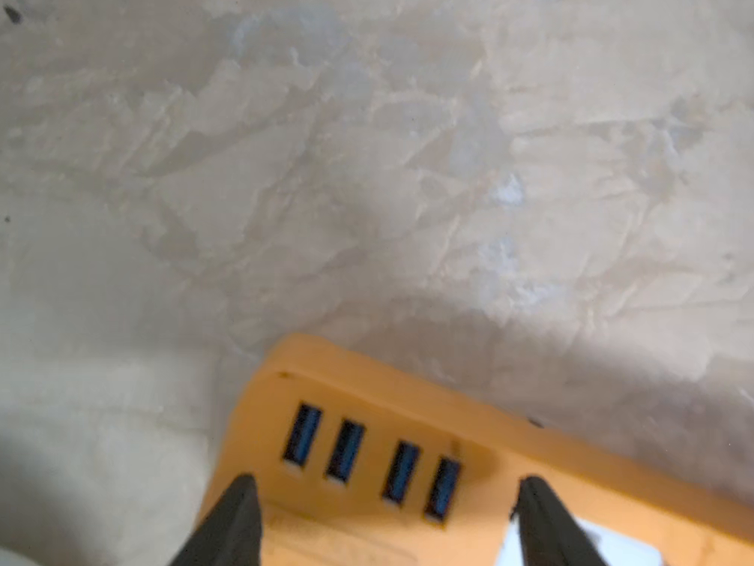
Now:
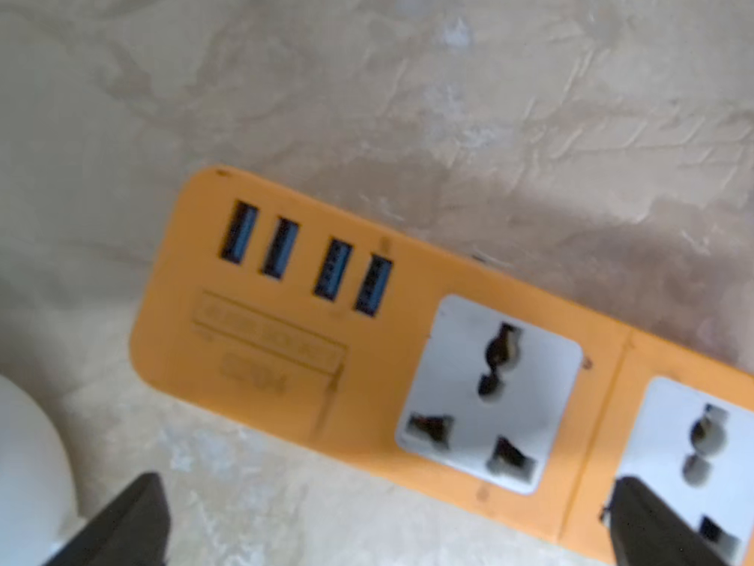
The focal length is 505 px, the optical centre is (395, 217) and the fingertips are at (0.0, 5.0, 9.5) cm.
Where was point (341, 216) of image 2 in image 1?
[408, 417]
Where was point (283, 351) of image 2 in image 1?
[348, 564]
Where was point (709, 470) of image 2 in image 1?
out of view
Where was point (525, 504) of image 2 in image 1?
out of view
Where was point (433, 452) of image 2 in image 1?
out of view
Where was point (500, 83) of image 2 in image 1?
[553, 240]
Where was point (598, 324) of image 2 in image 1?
[677, 526]
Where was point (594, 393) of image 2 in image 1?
out of view
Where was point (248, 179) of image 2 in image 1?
[312, 380]
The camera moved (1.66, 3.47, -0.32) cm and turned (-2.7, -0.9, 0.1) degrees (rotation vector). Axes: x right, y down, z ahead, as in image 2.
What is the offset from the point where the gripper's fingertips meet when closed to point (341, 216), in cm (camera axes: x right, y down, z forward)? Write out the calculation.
Same point in image 1: (408, 417)
Lens distortion: small
Without the rotation = (408, 417) rotated by (2.7, 0.9, -0.1) degrees = (416, 390)
Disparity in y = 390 - 216 = 174 px
Pixels from centre = 390 - 217 = 173 px
Depth = (focal length * move down - pixels from centre * move ahead) / disparity = (505 * 3.47 - 173 * (-0.32)) / 174 = (1752.35 - (-55.36)) / 174 = 1807.71 / 174 = 10.4 cm
Right of the camera = (x - centre x) * depth / focal length = (341 - 395) * 10.4 / 505 = -1.1 cm
Down from the camera = (y - centre y) * depth / focal length = (216 - 217) * 10.4 / 505 = 0.0 cm
Offset = (right, down, depth) - fingertips = (-1.1, 0.0, 10.4) - (0.0, 5.0, 9.5) = (-1.1, -5.0, 0.9) cm
Would closing now pinch that exact spot? no
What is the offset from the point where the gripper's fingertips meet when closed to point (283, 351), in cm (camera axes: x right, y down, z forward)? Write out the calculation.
Same point in image 1: (348, 564)
Lens distortion: small
Without the rotation = (348, 564) rotated by (2.7, 0.9, -0.1) degrees = (358, 530)
Disparity in y = 530 - 351 = 179 px
Pixels from centre = 530 - 217 = 313 px
Depth = (focal length * move down - pixels from centre * move ahead) / disparity = (505 * 3.47 - 313 * (-0.32)) / 179 = (1752.35 - (-100.16)) / 179 = 1852.51 / 179 = 10.3 cm
Right of the camera = (x - centre x) * depth / focal length = (283 - 395) * 10.3 / 505 = -2.3 cm
Down from the camera = (y - centre y) * depth / focal length = (351 - 217) * 10.3 / 505 = 2.7 cm
Offset = (right, down, depth) - fingertips = (-2.3, 2.7, 10.3) - (0.0, 5.0, 9.5) = (-2.3, -2.3, 0.8) cm
Would closing now pinch that exact spot? no
